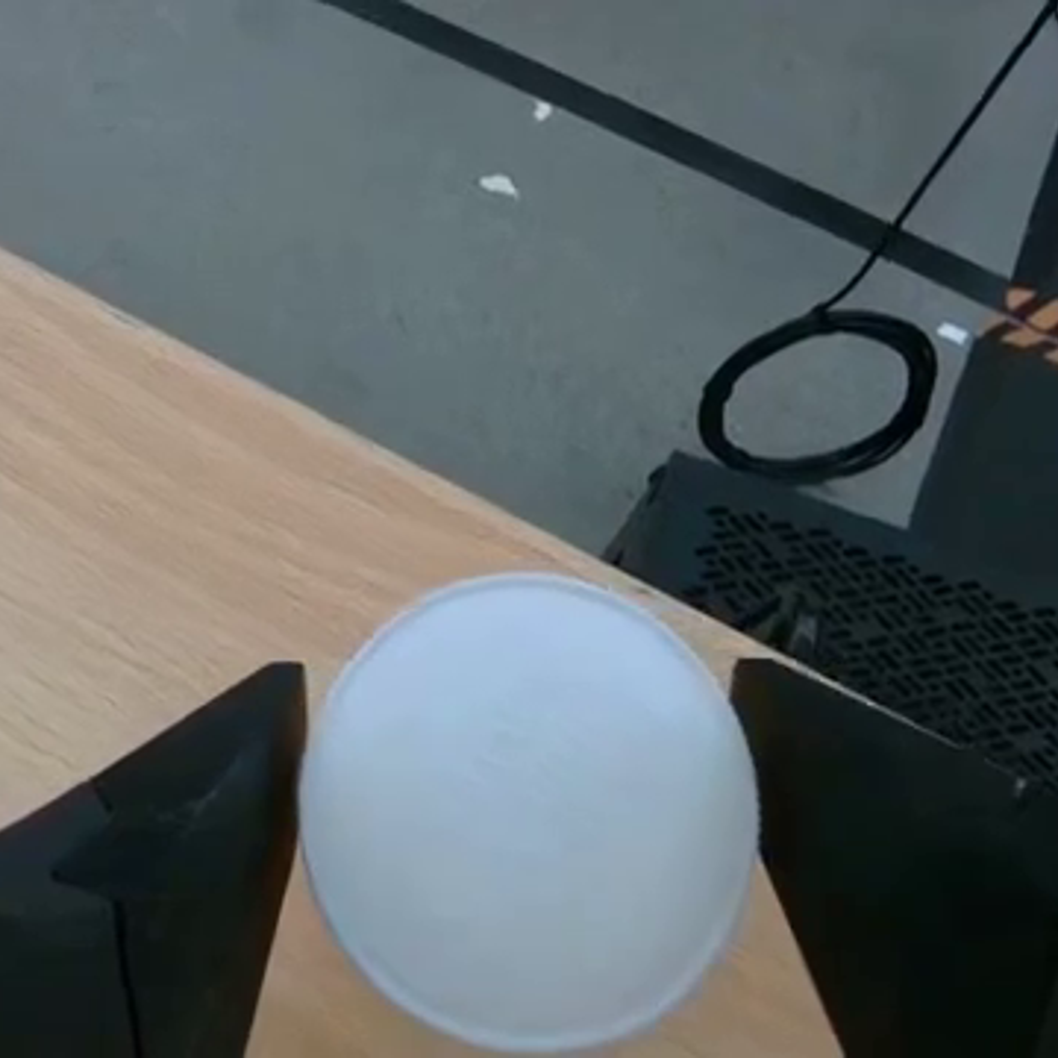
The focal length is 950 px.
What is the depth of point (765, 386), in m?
1.343
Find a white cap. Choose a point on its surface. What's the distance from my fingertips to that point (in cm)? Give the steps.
Where the fingertips would meet: at (516, 696), depth ~ 10.9 cm
White cap: at (533, 806), depth ~ 8.7 cm
Forward = object depth - fingertip depth = 8.7 - 10.9 = -2.2 cm
Right of the fingertips ~ -0.1 cm
Down from the fingertips ~ 0.7 cm
Distance = sqrt(forward**2 + right**2 + down**2) = sqrt((-2.2)**2 + (-0.1)**2 + 0.7**2) = 2.3 cm
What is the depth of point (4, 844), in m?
0.064
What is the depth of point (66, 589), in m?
0.159
